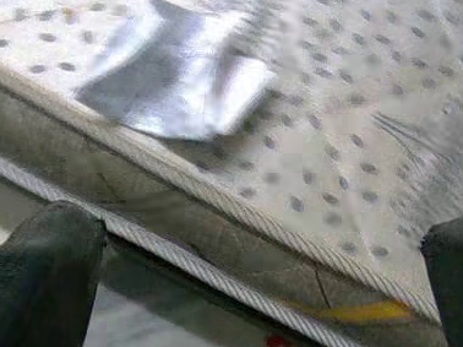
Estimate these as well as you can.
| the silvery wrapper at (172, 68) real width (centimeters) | 9.7 |
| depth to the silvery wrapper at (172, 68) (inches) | 11.9 |
